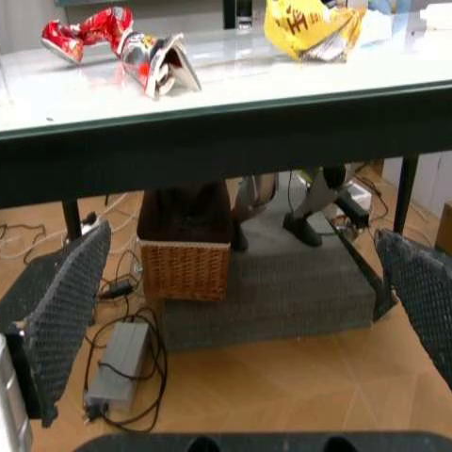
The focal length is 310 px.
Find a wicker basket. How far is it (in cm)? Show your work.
Position in the image: (181, 270)
Opposite edges: (143, 269), (227, 272)
Apparent span = √((227 − 143)² + (272 − 269)²) = 84 px
True span ≈ 28.4 cm
Depth = focal length × true span / apparent span = 310 × 28.4 / 84 = 104.8 cm
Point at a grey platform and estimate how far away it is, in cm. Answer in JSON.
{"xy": [290, 289], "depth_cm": 111.3}
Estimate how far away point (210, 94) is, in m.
0.227
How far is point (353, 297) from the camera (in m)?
1.068
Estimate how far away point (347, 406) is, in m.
0.903
